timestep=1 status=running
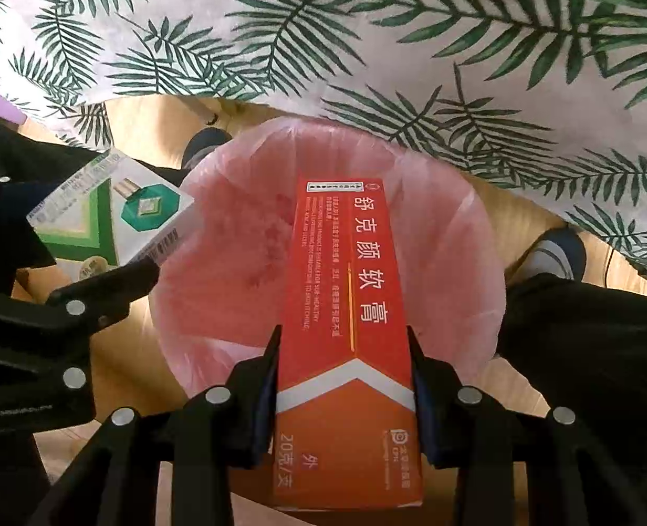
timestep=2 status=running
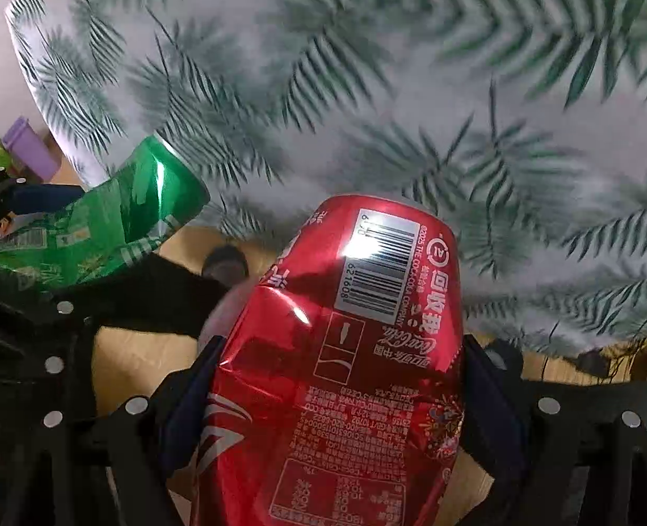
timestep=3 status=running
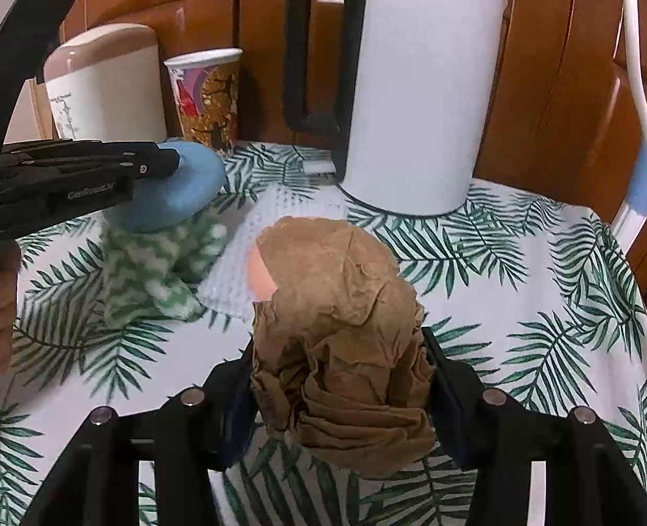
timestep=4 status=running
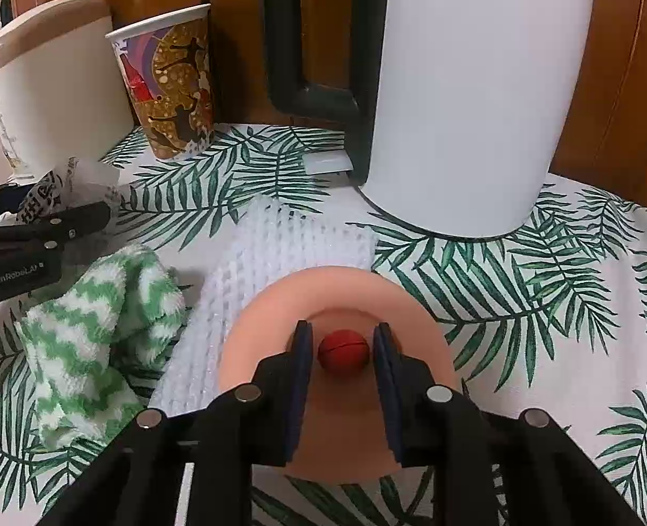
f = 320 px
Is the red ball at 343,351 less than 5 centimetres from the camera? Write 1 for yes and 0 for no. 0
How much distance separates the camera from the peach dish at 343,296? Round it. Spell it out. thirteen centimetres
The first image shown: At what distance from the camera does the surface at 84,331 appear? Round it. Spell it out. nine centimetres
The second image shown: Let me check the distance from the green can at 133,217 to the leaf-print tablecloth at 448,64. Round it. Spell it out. seventeen centimetres
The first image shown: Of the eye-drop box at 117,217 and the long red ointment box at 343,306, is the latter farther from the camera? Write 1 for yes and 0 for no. 0
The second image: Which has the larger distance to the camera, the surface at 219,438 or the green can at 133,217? the green can at 133,217
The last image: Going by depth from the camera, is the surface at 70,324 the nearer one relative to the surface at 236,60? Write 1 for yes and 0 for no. 1
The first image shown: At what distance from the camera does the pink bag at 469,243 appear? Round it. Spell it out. twenty-four centimetres
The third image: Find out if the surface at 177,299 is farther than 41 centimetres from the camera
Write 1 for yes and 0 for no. 0
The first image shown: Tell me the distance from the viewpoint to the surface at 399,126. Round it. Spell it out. twenty-one centimetres
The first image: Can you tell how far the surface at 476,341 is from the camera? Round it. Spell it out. twenty-three centimetres
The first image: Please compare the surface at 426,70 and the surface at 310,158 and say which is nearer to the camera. the surface at 426,70
